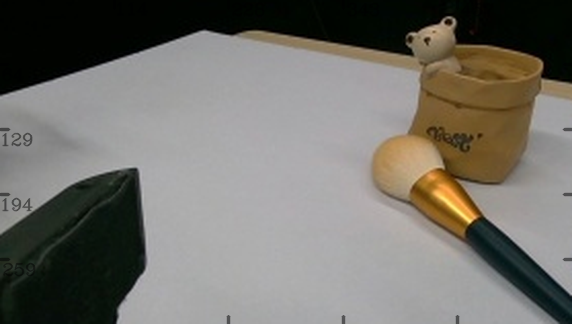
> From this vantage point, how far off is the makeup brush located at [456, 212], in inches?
9.9 inches or so.
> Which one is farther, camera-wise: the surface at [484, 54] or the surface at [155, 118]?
The surface at [155, 118] is more distant.
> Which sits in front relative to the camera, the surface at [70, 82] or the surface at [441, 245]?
The surface at [441, 245], I think.
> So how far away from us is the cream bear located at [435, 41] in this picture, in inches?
Roughly 10.9 inches from the viewpoint.
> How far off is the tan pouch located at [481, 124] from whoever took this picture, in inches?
Maybe 10.9 inches.
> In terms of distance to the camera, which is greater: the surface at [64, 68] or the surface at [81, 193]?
The surface at [64, 68] is deeper.
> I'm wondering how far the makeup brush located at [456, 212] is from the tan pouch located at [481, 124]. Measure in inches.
I get 2.6 inches.
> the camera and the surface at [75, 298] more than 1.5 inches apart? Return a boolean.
true
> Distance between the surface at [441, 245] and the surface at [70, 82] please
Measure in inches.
~19.9 inches
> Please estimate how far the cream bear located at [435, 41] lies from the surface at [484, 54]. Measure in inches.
Somewhere around 2.6 inches.
